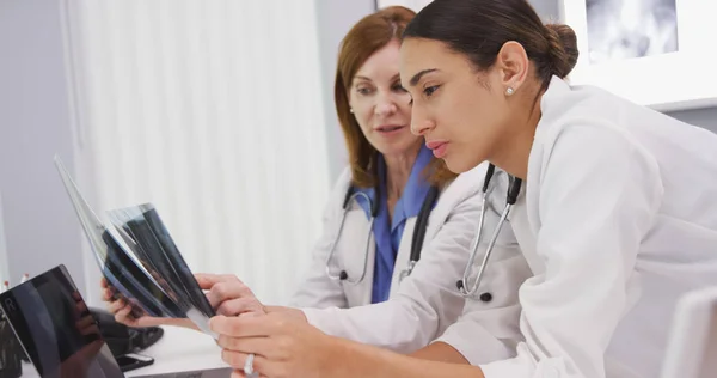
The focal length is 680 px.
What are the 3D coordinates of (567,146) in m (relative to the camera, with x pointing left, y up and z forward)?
(-0.24, 0.05, 0.78)

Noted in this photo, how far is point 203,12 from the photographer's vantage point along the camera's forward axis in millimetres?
2814

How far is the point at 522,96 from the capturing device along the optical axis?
0.97 metres

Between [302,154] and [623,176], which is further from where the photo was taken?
[302,154]

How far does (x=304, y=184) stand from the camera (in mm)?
2842

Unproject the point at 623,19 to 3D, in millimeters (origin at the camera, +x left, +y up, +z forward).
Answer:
(-851, 543, 2176)

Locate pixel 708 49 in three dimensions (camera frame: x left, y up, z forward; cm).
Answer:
(-108, 43, 209)

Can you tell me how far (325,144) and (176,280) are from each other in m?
2.02

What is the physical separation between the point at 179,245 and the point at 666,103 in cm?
194

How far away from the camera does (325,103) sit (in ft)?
9.23

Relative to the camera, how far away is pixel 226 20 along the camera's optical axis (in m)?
2.81

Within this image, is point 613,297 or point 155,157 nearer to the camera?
point 613,297

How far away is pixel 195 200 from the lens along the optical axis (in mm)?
2844

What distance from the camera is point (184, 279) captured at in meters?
0.85

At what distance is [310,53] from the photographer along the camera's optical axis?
2801 mm

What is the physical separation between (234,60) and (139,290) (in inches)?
80.4

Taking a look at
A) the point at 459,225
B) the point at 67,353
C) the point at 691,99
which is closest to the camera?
the point at 67,353

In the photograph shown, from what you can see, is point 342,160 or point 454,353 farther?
point 342,160

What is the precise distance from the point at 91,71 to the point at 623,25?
2.09 m

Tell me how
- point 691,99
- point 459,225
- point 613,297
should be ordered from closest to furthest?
point 613,297, point 459,225, point 691,99

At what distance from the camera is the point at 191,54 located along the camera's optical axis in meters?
2.82

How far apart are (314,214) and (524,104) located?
195cm

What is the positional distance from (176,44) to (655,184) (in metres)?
2.40
